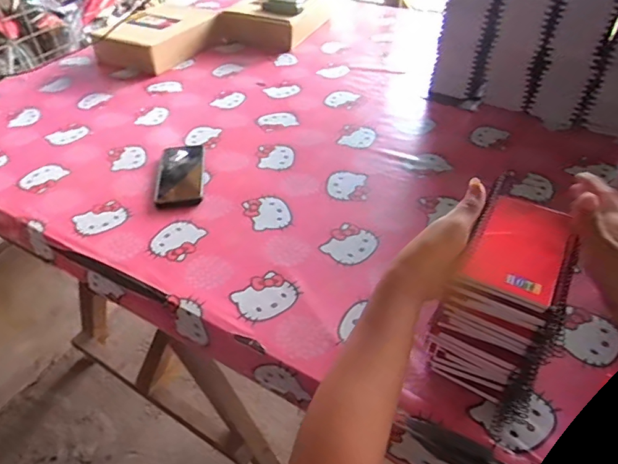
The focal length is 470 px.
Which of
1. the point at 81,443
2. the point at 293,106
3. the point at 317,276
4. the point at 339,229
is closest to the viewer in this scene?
the point at 317,276

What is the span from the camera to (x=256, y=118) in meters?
1.00

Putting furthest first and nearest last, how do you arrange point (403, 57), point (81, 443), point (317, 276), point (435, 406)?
1. point (81, 443)
2. point (403, 57)
3. point (317, 276)
4. point (435, 406)

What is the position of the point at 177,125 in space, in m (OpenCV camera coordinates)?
(-0.274, -0.222, 0.987)

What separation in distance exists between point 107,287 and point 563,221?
0.61 m

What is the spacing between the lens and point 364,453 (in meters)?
0.35

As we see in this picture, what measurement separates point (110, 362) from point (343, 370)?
1.16m

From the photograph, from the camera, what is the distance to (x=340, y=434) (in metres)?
0.35

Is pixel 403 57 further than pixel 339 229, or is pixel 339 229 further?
pixel 403 57

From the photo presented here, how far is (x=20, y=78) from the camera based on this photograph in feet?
3.94

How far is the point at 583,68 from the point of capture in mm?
903

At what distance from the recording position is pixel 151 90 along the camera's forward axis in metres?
1.11

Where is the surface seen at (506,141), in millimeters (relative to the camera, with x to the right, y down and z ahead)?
(373, -170, 896)

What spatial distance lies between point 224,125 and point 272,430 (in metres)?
0.84

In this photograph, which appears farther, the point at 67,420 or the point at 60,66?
the point at 67,420

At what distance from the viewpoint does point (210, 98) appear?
1.08 m

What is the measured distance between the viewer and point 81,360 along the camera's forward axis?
1609mm

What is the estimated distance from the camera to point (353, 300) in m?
0.62

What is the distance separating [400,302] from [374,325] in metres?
0.03

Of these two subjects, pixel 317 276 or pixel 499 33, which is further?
pixel 499 33

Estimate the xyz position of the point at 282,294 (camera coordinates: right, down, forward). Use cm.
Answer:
(-3.6, 8.2, 62.9)

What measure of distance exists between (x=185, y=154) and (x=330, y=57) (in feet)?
1.78

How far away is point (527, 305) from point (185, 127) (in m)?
0.77
